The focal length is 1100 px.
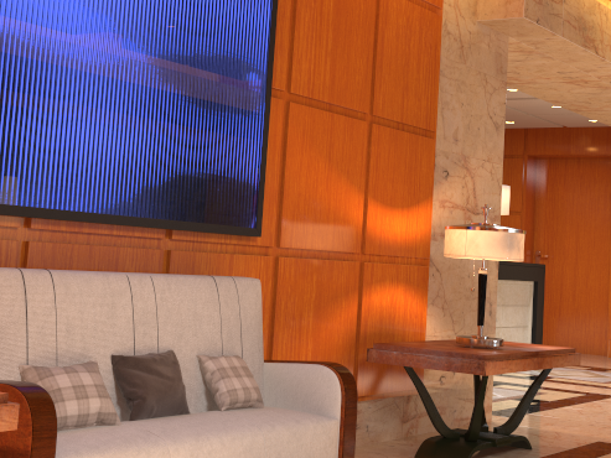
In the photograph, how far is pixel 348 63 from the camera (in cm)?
608

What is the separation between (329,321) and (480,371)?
0.88 metres

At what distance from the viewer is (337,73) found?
236 inches

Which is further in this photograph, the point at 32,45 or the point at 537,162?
the point at 537,162

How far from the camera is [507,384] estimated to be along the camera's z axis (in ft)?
33.8

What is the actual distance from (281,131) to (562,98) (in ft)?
18.1

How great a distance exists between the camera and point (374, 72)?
6.32 meters

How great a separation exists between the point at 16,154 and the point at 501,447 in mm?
3656

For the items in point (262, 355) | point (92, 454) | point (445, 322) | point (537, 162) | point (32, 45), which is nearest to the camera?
point (92, 454)

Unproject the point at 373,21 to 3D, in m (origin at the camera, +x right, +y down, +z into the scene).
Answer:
(0.39, -1.20, 6.27)

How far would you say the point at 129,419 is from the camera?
13.8ft

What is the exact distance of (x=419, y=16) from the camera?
264 inches

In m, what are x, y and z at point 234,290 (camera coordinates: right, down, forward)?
(-0.31, 0.27, 4.94)

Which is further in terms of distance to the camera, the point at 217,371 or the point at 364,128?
the point at 364,128

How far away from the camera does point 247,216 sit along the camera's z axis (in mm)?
5328

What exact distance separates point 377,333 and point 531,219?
9414 mm

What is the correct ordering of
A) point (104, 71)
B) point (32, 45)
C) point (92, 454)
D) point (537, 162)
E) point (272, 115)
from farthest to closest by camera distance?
point (537, 162) > point (272, 115) > point (104, 71) > point (32, 45) > point (92, 454)

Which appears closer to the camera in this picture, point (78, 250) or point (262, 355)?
point (78, 250)

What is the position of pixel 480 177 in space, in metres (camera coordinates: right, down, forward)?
(1.20, -0.35, 7.52)

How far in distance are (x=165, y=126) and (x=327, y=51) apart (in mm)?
1393

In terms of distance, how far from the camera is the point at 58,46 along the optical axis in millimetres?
4338

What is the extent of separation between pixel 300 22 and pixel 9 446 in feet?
9.64

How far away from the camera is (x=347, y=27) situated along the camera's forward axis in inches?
239
